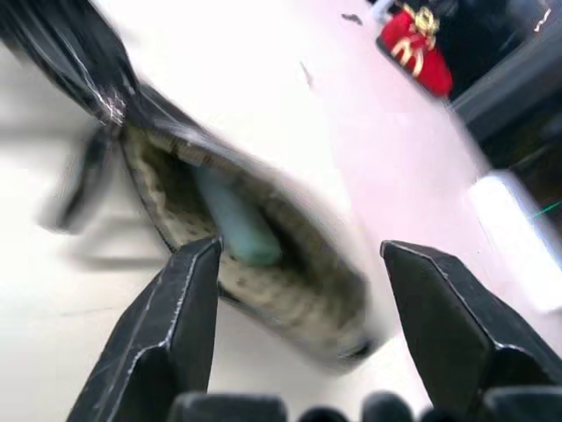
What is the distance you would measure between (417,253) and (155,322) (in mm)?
61

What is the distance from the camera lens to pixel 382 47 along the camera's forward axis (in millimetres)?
695

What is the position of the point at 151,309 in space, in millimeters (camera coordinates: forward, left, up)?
(65, 23, -19)

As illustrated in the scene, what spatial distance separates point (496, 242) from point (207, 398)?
566 mm

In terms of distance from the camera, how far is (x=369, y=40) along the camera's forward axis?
0.722 metres

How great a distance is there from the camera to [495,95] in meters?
0.882

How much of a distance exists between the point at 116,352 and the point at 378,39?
2.578 feet

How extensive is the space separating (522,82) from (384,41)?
448mm

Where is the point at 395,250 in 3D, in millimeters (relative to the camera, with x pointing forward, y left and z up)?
(96, -33, -11)

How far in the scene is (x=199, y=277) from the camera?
77 mm

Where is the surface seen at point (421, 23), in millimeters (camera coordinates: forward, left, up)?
(611, -259, 334)

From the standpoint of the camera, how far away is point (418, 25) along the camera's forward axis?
614mm

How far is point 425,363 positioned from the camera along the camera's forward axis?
79mm

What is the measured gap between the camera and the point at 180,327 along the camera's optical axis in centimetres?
6.3

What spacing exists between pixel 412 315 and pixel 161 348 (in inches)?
2.36

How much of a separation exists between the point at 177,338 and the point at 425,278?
5.5 cm

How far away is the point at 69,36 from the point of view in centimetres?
13.9

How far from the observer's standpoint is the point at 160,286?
0.070 m
